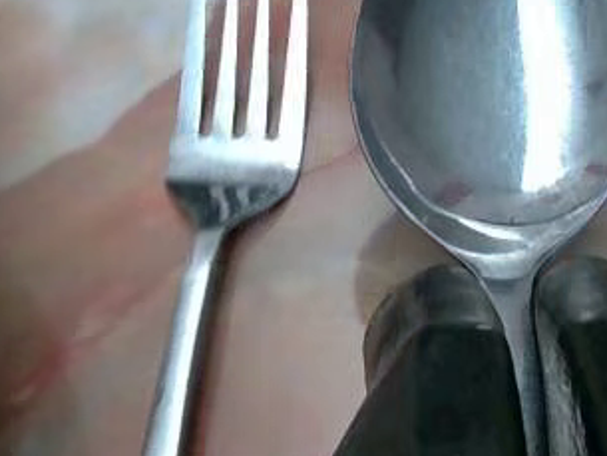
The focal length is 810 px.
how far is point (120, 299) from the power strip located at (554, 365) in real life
Can't see any power strip
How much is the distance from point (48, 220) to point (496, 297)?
Around 8.0 centimetres
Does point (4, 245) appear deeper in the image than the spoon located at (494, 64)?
Yes
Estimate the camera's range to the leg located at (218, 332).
No leg in view
